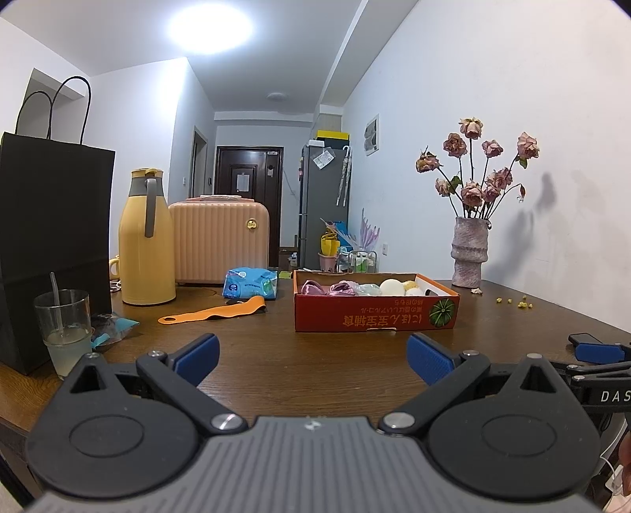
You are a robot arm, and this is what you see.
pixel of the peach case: [219, 243]
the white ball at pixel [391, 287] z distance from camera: 65.2 centimetres
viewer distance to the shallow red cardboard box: 52.3 centimetres
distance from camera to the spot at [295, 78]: 323.8 centimetres
